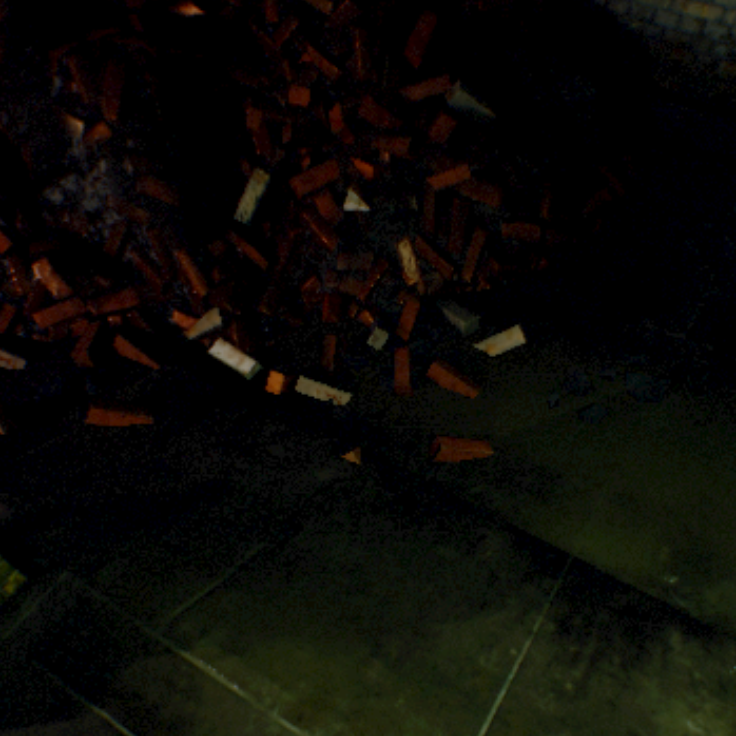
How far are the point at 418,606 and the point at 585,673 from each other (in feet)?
2.50

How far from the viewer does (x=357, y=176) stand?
420cm

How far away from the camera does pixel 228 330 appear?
13.9ft

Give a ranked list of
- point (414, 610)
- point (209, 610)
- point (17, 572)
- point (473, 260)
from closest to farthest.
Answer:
1. point (17, 572)
2. point (209, 610)
3. point (414, 610)
4. point (473, 260)

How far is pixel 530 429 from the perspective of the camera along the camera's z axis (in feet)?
12.3

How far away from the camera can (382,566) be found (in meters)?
3.05

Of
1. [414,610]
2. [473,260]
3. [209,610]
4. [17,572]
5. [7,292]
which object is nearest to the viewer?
[17,572]

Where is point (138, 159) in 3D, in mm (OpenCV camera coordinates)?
(-1215, -1088, 3854)

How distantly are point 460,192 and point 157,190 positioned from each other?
1.78 metres

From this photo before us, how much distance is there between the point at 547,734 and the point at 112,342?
3.16 metres

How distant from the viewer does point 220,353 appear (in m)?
4.13

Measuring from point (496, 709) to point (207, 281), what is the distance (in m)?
2.86

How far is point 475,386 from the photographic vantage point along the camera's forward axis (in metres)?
3.90

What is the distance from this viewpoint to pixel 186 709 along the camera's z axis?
2.40m

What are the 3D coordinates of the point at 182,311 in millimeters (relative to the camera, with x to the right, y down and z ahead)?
(-1101, -313, 4201)

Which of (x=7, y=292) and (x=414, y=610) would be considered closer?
(x=414, y=610)

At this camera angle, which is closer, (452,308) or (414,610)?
(414,610)

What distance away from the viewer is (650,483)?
347 cm

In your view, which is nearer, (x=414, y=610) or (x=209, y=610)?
(x=209, y=610)

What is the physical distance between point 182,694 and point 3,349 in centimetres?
239

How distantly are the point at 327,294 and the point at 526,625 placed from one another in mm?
2408

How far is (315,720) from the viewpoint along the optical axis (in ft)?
7.69

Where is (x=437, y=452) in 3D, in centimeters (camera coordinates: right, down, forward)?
(38, 47, 355)
